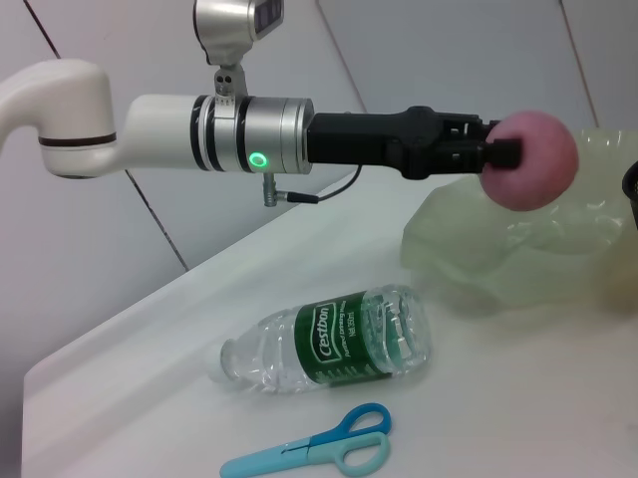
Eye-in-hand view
After a quarter turn clockwise of the image, which of the bottle at (369,334) or the scissors lies closer to the left edge? -> the scissors
Printing this photo line by line beginning at the top, would the scissors start printing later than the bottle at (369,334)? -> yes
